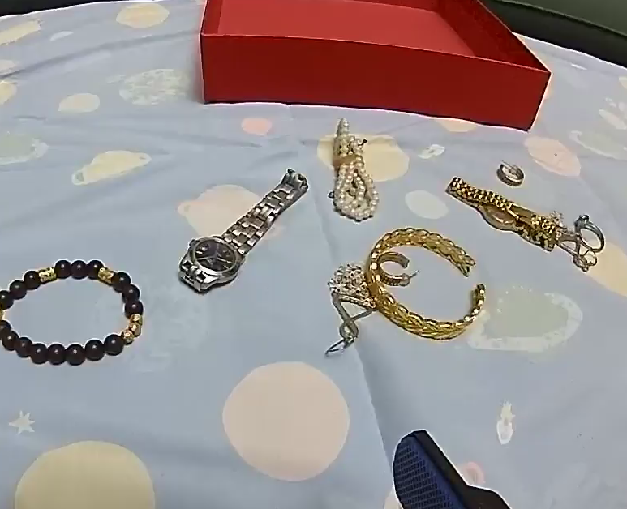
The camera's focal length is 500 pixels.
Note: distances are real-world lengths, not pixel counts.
Please determine how far apart the point at (x=350, y=260) and the point at (x=431, y=491) are.
Approximately 15 centimeters
Please determine how far apart the point at (x=156, y=83) and the point at (x=434, y=496) are.
Approximately 33 centimeters
Please determine how far apart the point at (x=33, y=365) and the point at (x=390, y=207) are.
Approximately 19 centimeters
Give me the depth of the point at (x=431, y=491).
Approximately 9 centimeters
camera to the point at (x=156, y=83) longer than camera to the point at (x=350, y=260)?
Yep
